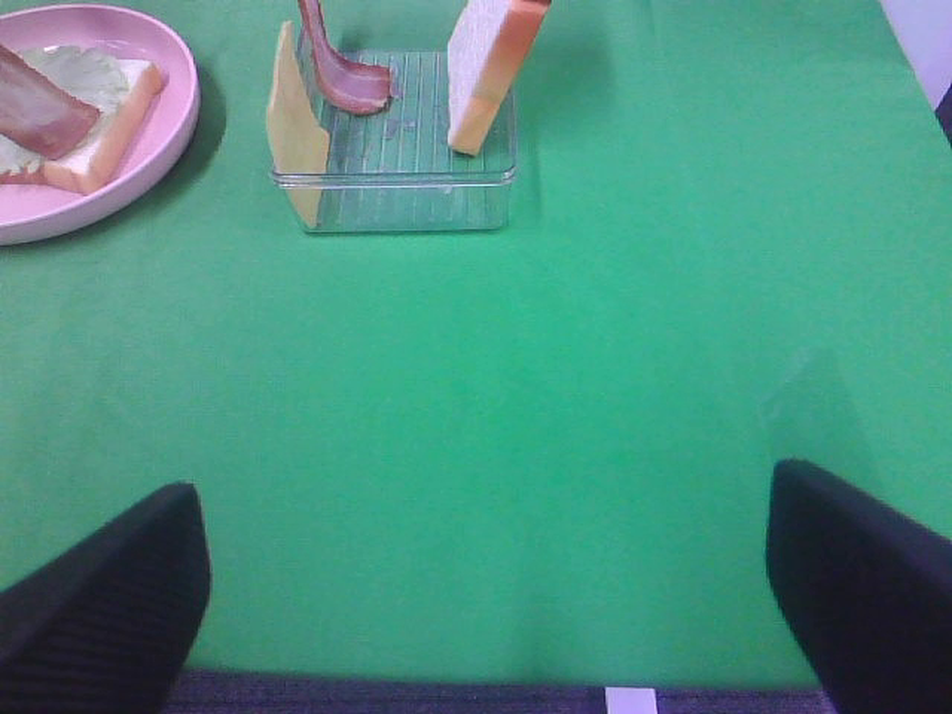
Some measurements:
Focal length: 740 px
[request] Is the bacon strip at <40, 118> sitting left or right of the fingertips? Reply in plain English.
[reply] For alignment with the bacon strip at <40, 118>, the direction of travel is left.
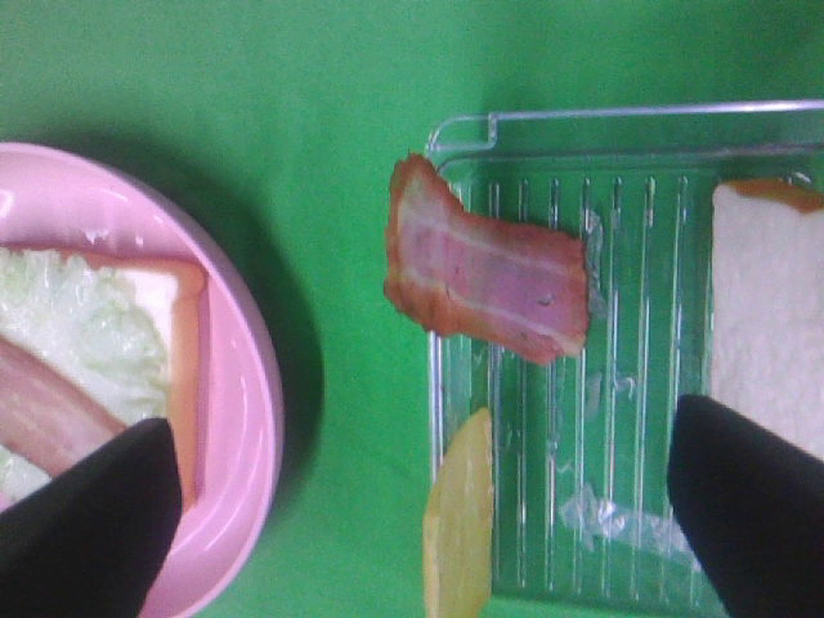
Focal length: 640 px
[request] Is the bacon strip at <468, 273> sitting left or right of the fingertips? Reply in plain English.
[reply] For alignment with the bacon strip at <468, 273>, the direction of travel is right.
